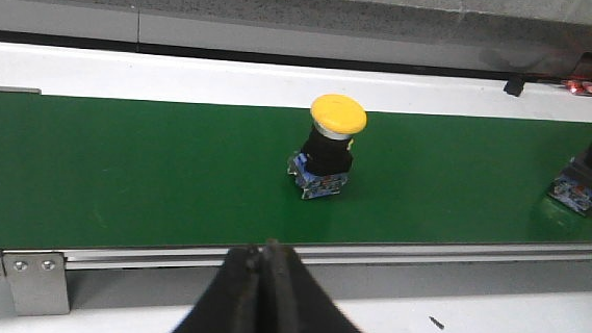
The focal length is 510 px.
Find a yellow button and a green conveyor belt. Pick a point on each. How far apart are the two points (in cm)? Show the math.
Yellow button: pixel (338, 113), depth ≈ 33.5 cm
Green conveyor belt: pixel (33, 171), depth ≈ 34.5 cm
Offset in the image plane ≈ 20.7 cm
Depth offset = 34.5 − 33.5 = 1.0 cm
Distance = √(offset in the image plane² + depth offset²) = √(20.7² + 1.0²) = 20.7 cm
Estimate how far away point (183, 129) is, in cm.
40.4
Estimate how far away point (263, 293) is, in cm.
10.4
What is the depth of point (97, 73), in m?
0.545
